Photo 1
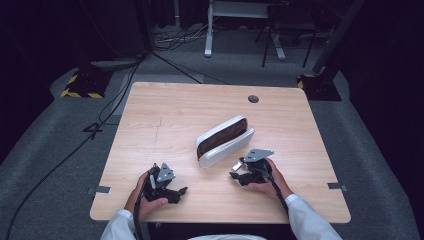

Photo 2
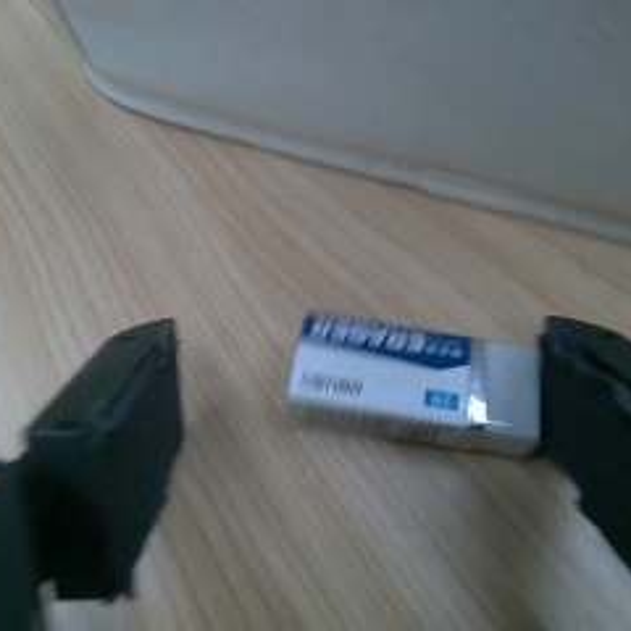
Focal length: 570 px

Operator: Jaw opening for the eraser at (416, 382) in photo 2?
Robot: 0.7 inches
